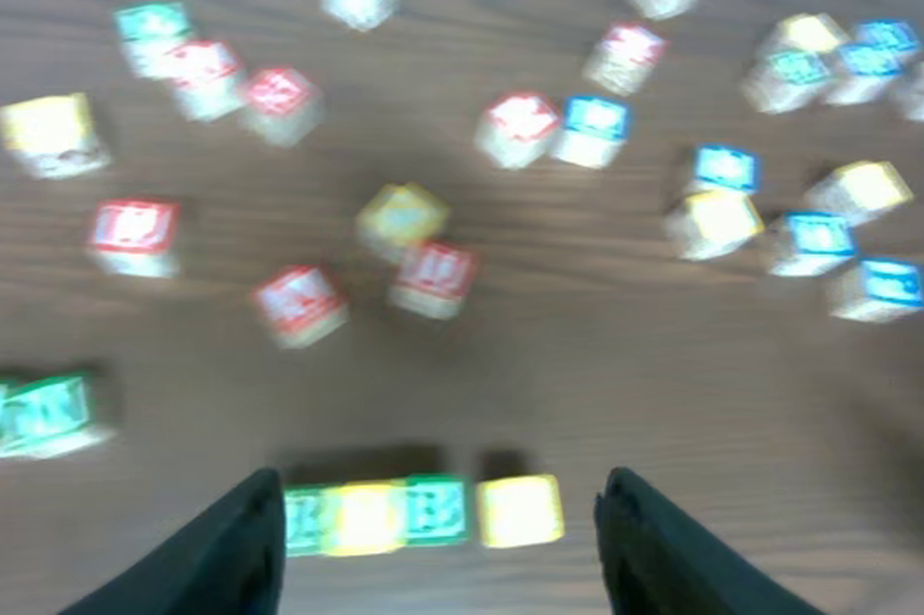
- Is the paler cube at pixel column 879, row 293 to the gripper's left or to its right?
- Right
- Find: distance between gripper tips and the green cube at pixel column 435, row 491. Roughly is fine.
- 183 millimeters
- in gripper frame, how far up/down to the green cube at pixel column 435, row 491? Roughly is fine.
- Down 128 millimeters
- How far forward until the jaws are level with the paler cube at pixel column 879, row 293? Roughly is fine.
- 238 millimeters
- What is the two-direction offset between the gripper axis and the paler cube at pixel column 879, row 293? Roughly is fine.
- Right 267 millimeters / down 74 millimeters
